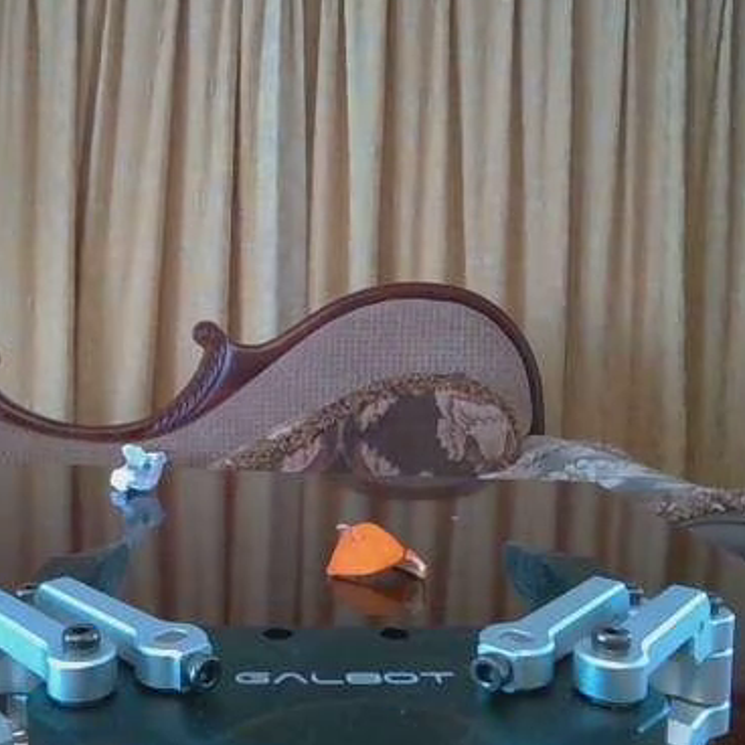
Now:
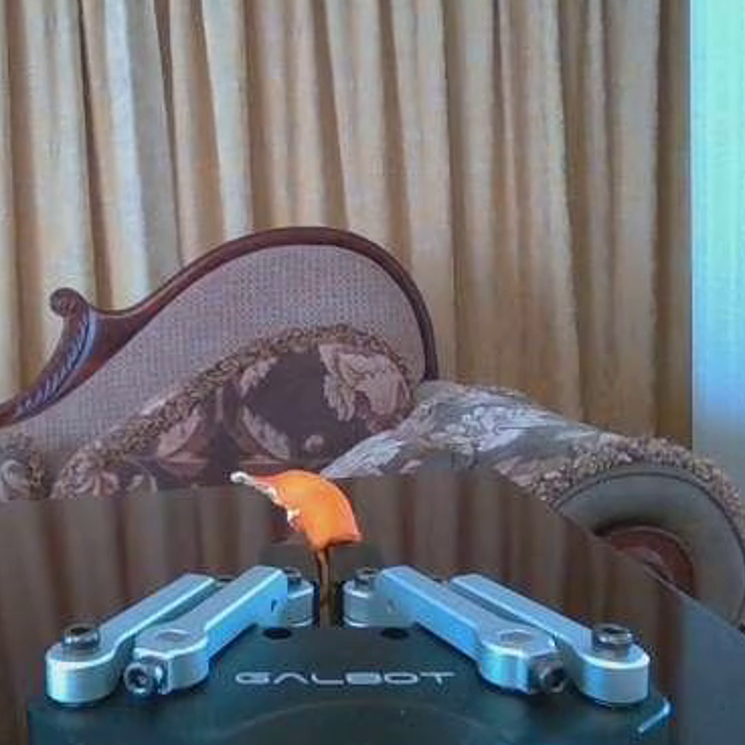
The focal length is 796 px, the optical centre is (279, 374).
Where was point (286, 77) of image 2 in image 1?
[419, 146]
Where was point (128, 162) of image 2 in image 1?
[268, 215]
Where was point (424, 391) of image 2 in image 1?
[530, 443]
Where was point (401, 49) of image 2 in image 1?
[530, 126]
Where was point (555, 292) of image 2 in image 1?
[666, 364]
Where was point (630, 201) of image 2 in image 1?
out of view
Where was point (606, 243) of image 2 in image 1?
[721, 321]
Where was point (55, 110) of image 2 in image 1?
[208, 164]
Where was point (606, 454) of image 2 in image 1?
[700, 501]
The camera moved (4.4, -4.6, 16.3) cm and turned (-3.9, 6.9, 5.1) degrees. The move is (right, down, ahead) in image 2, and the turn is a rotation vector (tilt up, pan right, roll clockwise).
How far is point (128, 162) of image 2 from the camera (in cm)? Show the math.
Match in image 1: (268, 215)
Lens distortion: small
Corrected for the turn = (268, 215) rotated by (3.9, -6.9, -5.1) degrees = (154, 162)
Shift in x = 154 − 128 = 26 px
Pixels from centre = 154 − 279 = -125 px
Depth = (focal length × move right − pixels from centre × move ahead) / shift = (796 × 4.4 − (-125) × 16.3) / 26 = (3502.4 − (-2037.5)) / 26 = 5539.9 / 26 = 213.1 cm
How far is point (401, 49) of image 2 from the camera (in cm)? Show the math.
Match in image 1: (530, 126)
Lens distortion: small
Corrected for the turn = (530, 126) rotated by (3.9, -6.9, -5.1) degrees = (408, 56)
Shift in x = 408 − 401 = 7 px, too small to triangulate
Estimated depth ≈ 228.4 cm
